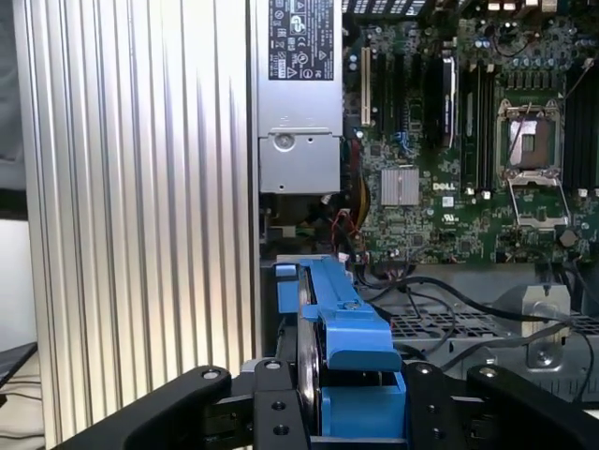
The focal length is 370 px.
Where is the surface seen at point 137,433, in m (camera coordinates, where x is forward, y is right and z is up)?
(0.076, -0.034, -0.043)

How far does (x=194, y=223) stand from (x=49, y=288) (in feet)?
0.675

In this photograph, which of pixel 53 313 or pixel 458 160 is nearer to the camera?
pixel 458 160

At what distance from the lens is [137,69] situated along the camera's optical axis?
445mm

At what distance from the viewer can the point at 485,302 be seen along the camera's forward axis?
45.5cm

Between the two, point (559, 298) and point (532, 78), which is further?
point (532, 78)

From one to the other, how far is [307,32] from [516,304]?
12.93 inches

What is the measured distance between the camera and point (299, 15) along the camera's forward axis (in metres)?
0.279

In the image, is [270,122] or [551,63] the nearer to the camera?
[270,122]

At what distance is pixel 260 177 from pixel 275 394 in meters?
0.219

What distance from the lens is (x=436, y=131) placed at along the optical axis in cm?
37.8

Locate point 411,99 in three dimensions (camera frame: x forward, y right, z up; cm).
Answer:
(42.9, 12.9, 14.9)

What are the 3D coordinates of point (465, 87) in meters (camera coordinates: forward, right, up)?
(0.422, 0.191, 0.162)

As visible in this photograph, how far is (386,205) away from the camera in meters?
0.437

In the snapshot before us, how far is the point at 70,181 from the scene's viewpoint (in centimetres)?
45.5

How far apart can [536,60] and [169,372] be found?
58.6cm

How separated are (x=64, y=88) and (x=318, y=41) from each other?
348 mm

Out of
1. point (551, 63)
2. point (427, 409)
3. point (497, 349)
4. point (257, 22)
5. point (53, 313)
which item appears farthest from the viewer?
point (53, 313)

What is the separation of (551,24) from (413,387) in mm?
503

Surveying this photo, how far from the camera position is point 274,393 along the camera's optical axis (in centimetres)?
8.7

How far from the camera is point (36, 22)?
0.441 m

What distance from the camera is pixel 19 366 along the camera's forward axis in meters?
0.541

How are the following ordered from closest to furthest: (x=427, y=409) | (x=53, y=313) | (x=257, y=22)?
(x=427, y=409)
(x=257, y=22)
(x=53, y=313)
